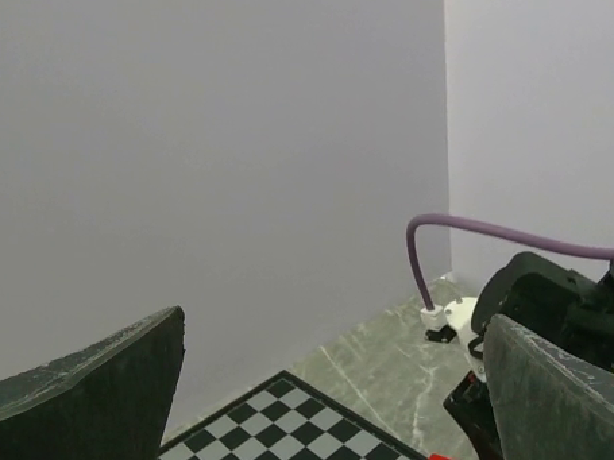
In this picture, how far from the camera is the point at (284,27)? Tell me briefly.
0.756 m.
Is the point at (132,155) nearer to the camera than the point at (566,62), or the other way round? Tell me briefly.
The point at (132,155), I think.
Estimate the camera's range to the point at (0,128). Tell me briefly.
Approximately 0.589 m.
Between the point at (394,363) and the point at (66,158), which is nearer the lens? Tell me briefly.
The point at (66,158) sits closer.
How far does the camera sit from the point at (246,374)? Tell me briefly.
Estimated at 0.851 m.
Can you measure the point at (66,158) to the point at (0,128)? Tell me briefly.
The distance is about 0.069 m.
How far is it from the point at (246,374) over to the point at (284,27)? Tell me briefly.
roughly 0.527 m
